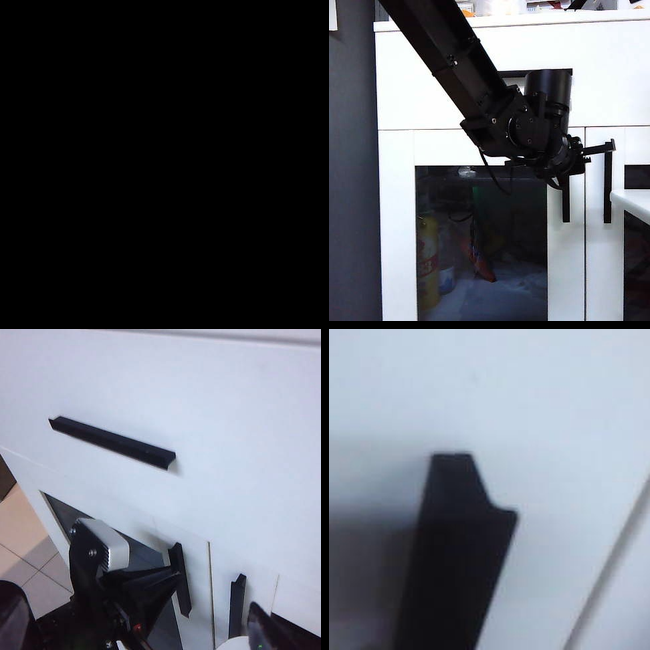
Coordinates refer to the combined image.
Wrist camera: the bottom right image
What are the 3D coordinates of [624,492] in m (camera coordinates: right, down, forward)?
(0.023, 0.000, 0.103)

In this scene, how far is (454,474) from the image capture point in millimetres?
83

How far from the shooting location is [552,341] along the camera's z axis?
0.079 metres

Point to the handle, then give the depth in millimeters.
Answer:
(455, 572), 82 millimeters

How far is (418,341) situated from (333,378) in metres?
0.012

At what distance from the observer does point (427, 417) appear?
82mm

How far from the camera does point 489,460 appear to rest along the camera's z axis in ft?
0.296

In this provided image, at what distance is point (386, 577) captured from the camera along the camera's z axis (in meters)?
0.098

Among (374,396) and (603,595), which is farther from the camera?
(603,595)

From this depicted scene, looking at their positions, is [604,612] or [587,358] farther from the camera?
[604,612]

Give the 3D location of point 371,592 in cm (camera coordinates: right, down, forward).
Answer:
(-1.9, 1.7, 10.0)

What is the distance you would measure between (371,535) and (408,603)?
1.2 cm

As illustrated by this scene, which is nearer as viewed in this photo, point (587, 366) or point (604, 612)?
point (587, 366)

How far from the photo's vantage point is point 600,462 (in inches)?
3.80

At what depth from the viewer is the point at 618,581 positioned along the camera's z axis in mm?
118

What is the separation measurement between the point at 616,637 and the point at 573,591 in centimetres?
2.1

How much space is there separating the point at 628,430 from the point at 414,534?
0.037 m

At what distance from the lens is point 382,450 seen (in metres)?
0.083
